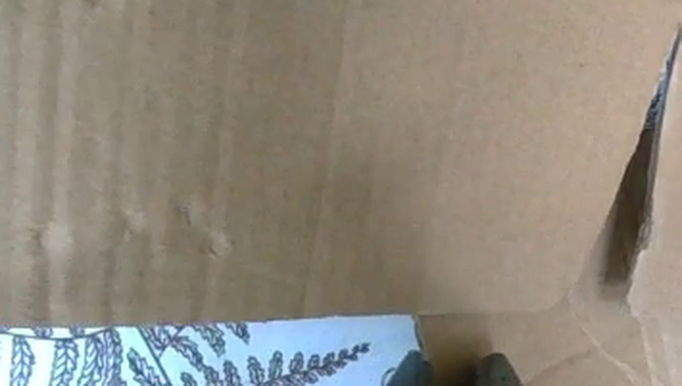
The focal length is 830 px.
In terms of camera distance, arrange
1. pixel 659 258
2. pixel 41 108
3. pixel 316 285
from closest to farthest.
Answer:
pixel 41 108
pixel 316 285
pixel 659 258

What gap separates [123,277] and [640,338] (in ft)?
0.337

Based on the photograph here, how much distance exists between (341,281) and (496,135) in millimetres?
33

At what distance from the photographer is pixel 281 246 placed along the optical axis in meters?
0.117

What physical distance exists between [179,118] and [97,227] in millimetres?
16

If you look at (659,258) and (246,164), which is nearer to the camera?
(246,164)

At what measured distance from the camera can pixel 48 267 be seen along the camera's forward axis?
0.103 m

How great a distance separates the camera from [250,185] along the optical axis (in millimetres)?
111

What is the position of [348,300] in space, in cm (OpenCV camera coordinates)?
(0.1, 1.6, 12.6)

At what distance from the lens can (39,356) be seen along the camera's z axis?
0.134 m

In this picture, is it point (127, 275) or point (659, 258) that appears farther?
point (659, 258)

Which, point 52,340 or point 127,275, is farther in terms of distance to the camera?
point 52,340

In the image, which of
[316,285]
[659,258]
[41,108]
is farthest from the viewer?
[659,258]

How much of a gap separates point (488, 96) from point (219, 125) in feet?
0.134

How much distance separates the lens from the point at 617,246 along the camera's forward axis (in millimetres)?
152

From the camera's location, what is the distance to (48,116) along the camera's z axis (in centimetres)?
9.7

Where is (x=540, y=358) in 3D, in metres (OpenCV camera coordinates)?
(0.038, 0.031, 0.152)

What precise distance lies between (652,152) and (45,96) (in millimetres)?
99

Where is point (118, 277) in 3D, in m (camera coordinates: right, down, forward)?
(-0.027, 0.011, 0.107)

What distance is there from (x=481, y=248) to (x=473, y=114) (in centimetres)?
2.4

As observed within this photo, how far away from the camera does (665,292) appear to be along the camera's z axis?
0.157 meters

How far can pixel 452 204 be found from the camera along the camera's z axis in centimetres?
12.8

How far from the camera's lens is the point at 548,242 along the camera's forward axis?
0.465 feet
